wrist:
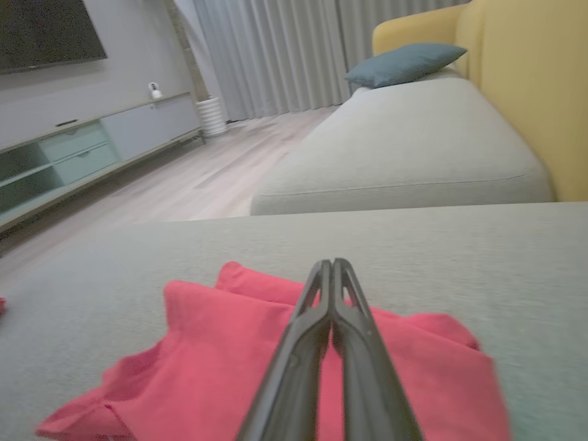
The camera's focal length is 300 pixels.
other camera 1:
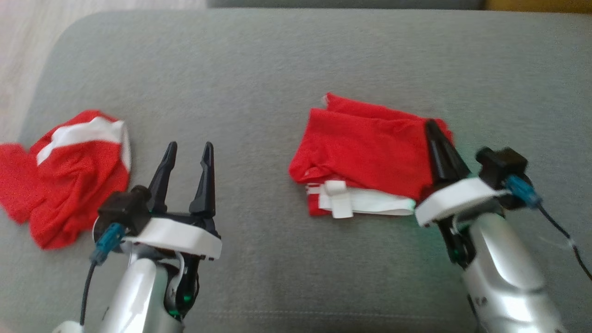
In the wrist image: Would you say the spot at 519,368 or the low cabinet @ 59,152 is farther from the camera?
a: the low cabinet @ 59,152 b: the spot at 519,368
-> a
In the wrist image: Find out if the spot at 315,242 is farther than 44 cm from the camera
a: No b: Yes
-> a
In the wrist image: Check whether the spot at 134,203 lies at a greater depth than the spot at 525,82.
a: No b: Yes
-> b
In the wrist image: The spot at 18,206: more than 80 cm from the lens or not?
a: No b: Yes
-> b
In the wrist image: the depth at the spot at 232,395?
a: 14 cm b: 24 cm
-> a
